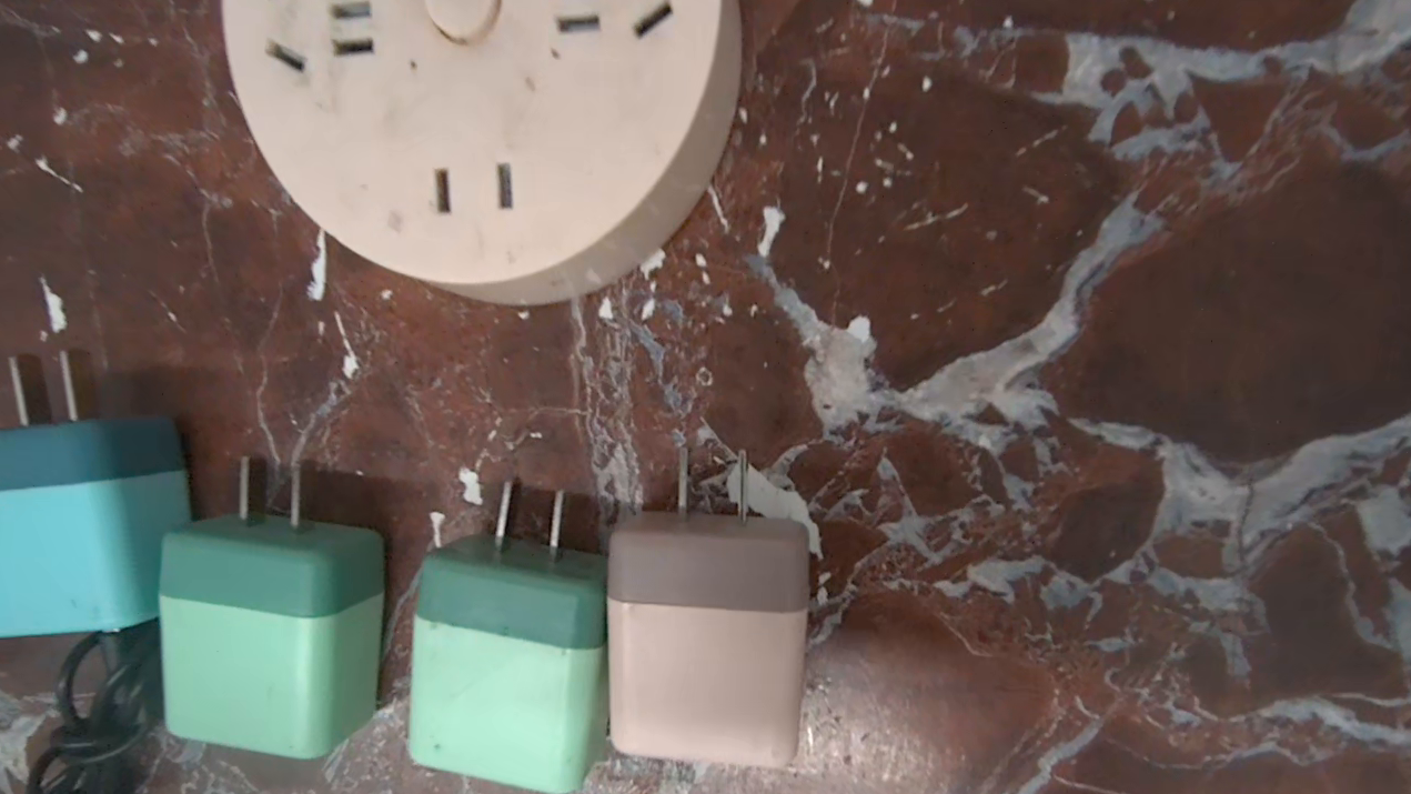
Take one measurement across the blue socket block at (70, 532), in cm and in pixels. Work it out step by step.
Physical size ≈ 4.4 cm
Endpoints: (58, 424), (81, 630)
Apparent size = √((81 − 58)² + (630 − 424)²) = 207 px
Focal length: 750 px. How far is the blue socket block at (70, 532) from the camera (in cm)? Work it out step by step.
Depth = focal length × physical size / apparent size = 750 × 4.4 / 207 = 15.9 cm
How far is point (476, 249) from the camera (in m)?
0.149
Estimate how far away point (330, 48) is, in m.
0.149
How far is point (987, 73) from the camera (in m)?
0.160
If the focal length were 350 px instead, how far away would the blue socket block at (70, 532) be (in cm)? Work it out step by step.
Depth = focal length × physical size / apparent size = 350 × 4.4 / 207 = 7.4 cm
